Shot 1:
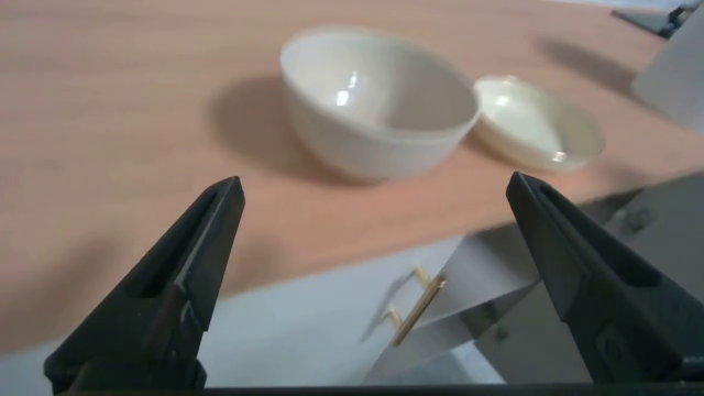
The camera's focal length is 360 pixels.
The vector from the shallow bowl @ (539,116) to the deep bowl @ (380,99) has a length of 204 mm.
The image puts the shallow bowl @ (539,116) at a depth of 382 mm.
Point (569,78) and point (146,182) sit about 549 mm from each other.
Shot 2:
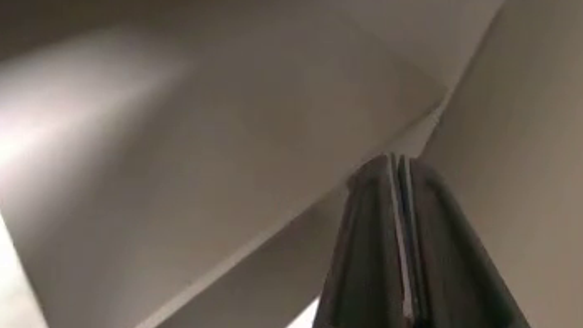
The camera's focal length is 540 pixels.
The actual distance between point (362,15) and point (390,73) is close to 61 mm.
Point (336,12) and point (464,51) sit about 126 mm from each other.
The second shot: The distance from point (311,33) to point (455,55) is 123 mm.
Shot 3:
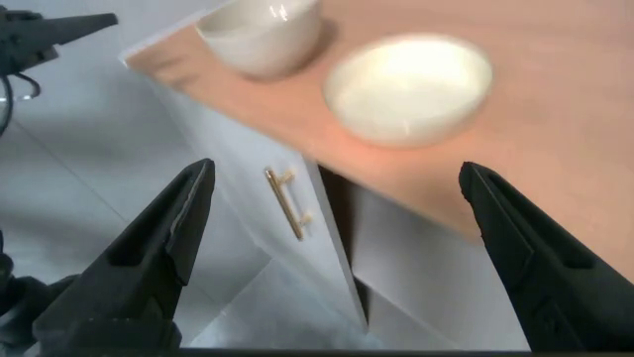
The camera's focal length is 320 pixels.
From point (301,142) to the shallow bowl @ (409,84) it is 116 mm.
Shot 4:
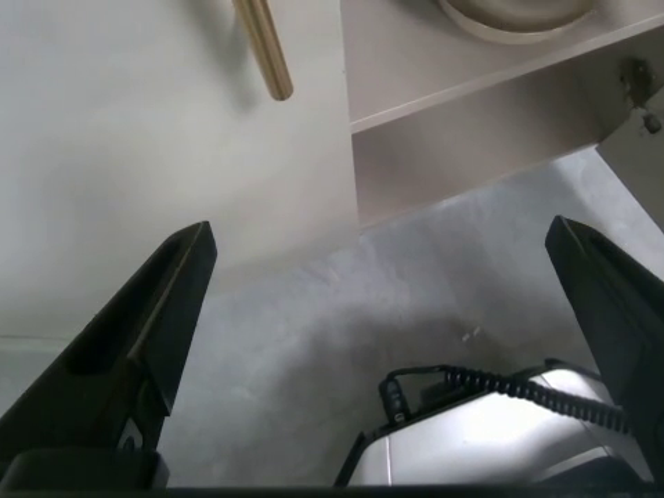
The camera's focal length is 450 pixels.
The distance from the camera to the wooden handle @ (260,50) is 183 mm.
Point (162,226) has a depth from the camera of 342 mm.
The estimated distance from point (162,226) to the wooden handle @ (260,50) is 197 mm.
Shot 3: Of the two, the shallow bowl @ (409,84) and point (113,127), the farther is point (113,127).
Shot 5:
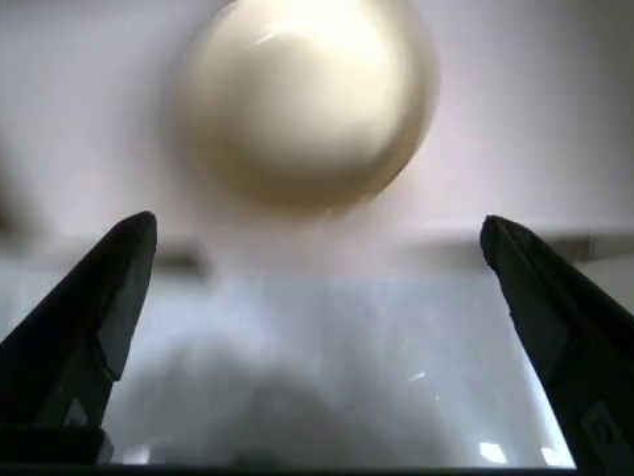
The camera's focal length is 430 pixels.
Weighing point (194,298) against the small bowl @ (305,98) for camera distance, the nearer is the small bowl @ (305,98).
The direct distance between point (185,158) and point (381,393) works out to 477 mm.
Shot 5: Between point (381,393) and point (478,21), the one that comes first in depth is point (478,21).
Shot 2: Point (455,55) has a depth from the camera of 442 mm.
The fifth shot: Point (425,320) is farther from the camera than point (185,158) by 352 mm.
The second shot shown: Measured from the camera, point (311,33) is 471 mm away.
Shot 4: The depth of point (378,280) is 742 mm.
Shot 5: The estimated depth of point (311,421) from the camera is 632 mm.
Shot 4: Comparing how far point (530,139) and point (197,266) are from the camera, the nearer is point (197,266).
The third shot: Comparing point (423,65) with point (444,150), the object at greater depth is point (423,65).
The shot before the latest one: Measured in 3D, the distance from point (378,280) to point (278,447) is 305 mm.
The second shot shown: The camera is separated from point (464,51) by 434 mm.
